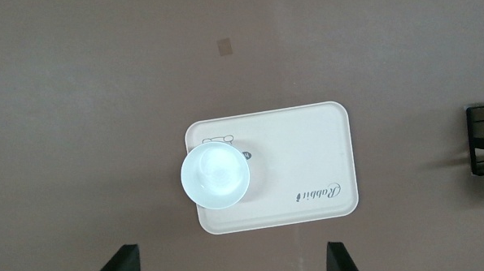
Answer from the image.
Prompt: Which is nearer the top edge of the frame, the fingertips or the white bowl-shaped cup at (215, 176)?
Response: The white bowl-shaped cup at (215, 176) is nearer the top of the frame than the fingertips.

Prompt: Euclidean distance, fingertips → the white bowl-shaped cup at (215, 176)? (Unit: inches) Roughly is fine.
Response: The fingertips are 17 inches from the white bowl-shaped cup at (215, 176).

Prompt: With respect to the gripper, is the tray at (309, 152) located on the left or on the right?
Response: Right, no doubt.

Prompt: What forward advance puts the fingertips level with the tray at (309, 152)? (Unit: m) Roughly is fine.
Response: Still 0.43 meters.

